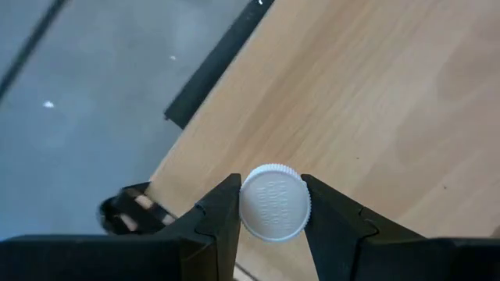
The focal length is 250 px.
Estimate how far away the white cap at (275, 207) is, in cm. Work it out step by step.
Real span ≈ 2.9 cm
Opposite edges: (275, 164), (275, 241)
Span in the image = 241 - 164 = 77 px
Depth = focal length * real span / span in the image = 250 * 2.9 / 77 = 9.4 cm
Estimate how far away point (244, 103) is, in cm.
17.2
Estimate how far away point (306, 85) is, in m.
0.17
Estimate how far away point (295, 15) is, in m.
0.17
